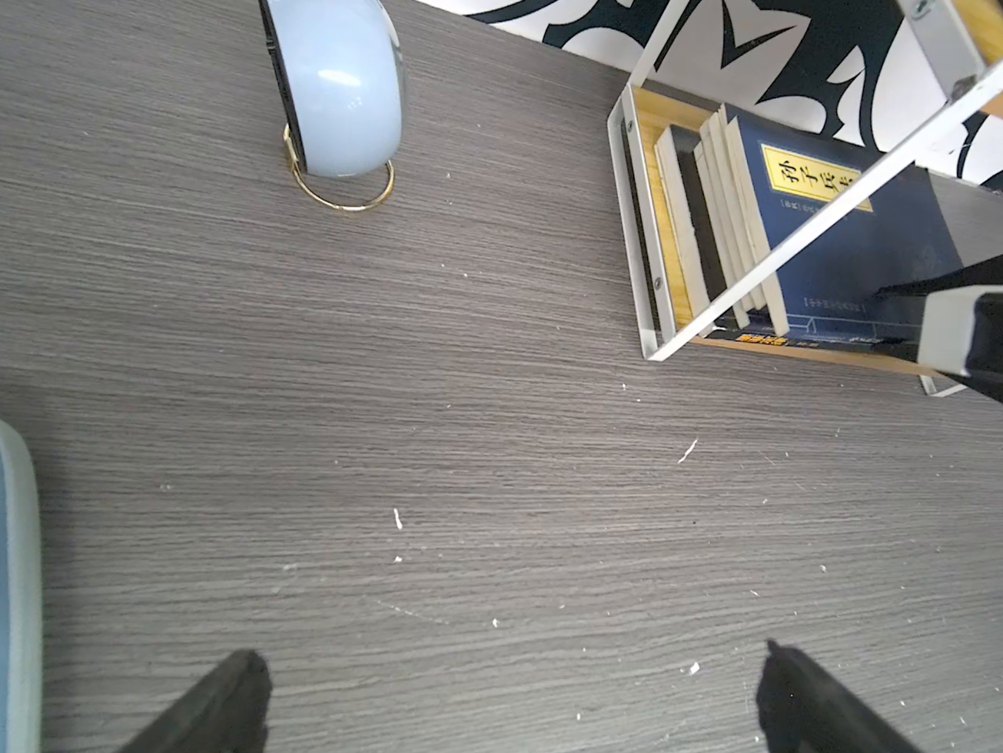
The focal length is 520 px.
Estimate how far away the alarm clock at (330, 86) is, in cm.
23.9
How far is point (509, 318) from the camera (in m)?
0.32
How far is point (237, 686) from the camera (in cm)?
7.7
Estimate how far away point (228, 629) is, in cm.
21.5
